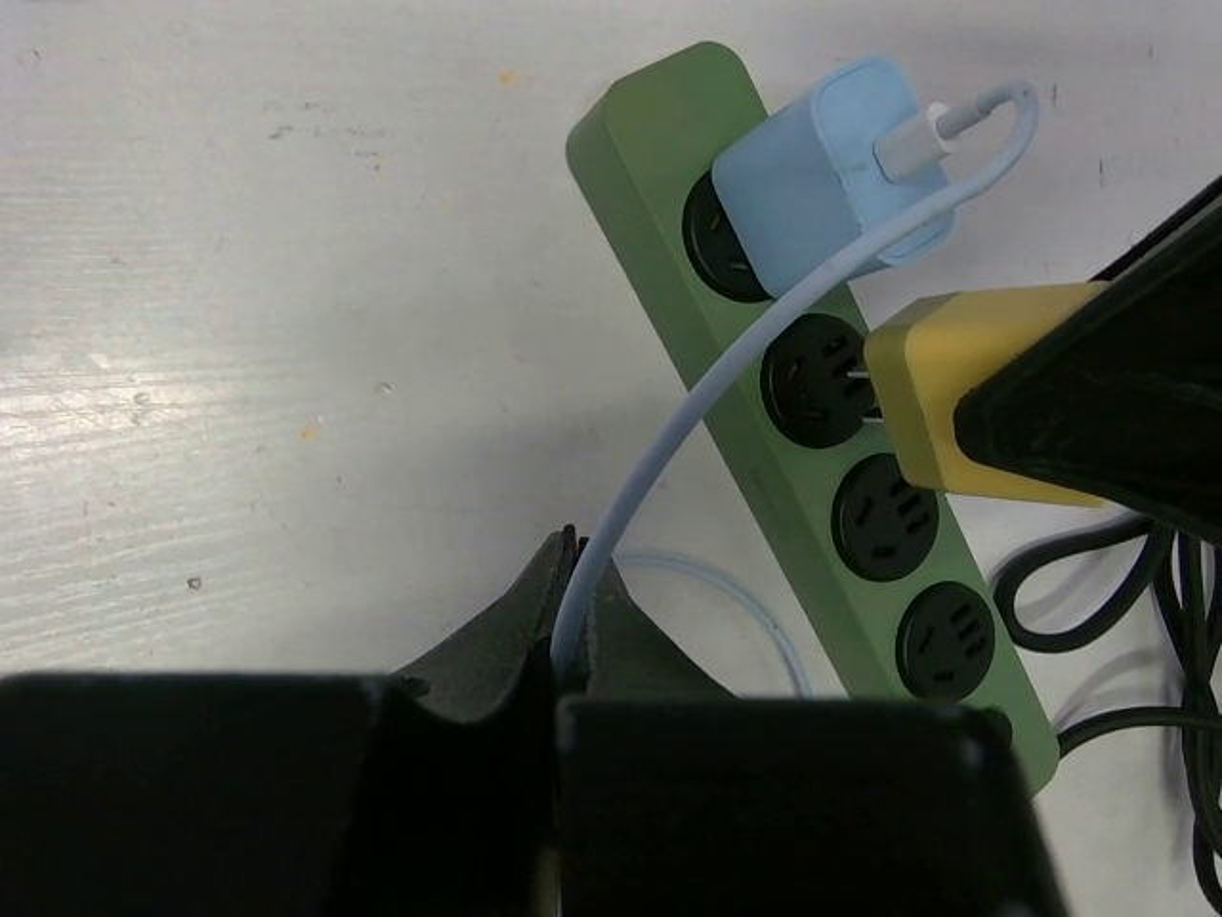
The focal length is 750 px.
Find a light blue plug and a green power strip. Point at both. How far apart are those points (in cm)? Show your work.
Light blue plug: at (804, 186), depth ≈ 16.6 cm
Green power strip: at (659, 125), depth ≈ 18.9 cm
Gap in the image plane ≈ 3.9 cm
Depth gap = 18.9 − 16.6 = 2.3 cm
Distance = √(gap in the image plane² + depth gap²) = √(3.9² + 2.3²) = 4.5 cm
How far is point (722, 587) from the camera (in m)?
0.227
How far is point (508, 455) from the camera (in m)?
0.203
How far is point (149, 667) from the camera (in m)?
0.172
